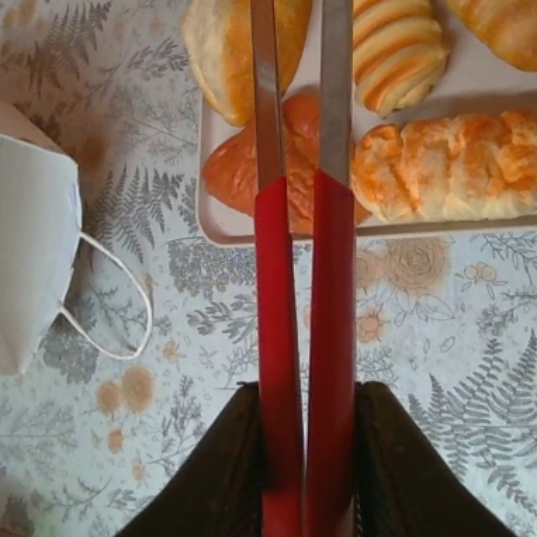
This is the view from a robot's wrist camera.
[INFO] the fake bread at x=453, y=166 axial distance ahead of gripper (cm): 21.0
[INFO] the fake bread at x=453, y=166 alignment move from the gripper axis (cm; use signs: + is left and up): [-8.1, -3.3]
